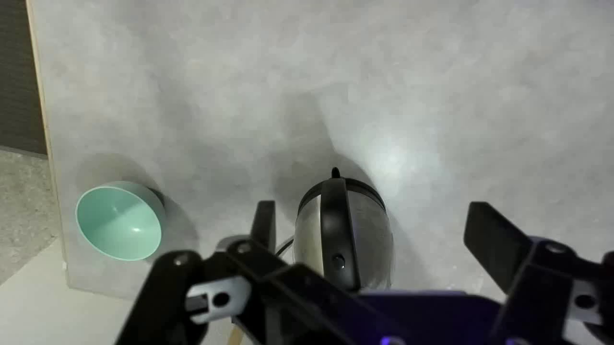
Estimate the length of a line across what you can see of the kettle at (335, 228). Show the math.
Real size ≈ 14.6 cm
Endpoints: (295, 225), (392, 234)
Size in the image = √((392 - 295)² + (234 - 225)²) = 97 px
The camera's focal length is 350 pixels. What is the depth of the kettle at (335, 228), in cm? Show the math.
Depth = focal length × real size / size in the image = 350 × 14.6 / 97 = 52.7 cm
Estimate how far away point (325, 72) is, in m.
0.542
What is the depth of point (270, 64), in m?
0.544
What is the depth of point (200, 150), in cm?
61.7
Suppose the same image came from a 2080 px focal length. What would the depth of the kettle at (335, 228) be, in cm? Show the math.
Depth = focal length × real size / size in the image = 2080 × 14.6 / 97 = 313.1 cm
